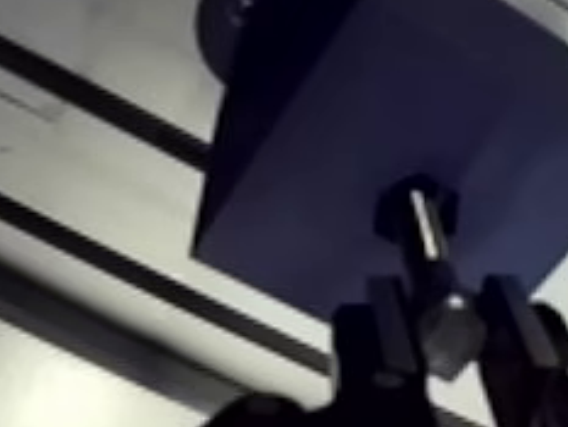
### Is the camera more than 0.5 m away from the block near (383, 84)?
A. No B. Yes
A.

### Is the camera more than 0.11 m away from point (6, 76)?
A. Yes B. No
A.

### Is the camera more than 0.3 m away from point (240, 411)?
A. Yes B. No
B.

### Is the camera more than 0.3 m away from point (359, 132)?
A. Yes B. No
B.

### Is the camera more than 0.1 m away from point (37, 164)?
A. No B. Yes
B.

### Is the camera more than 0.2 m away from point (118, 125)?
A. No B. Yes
B.

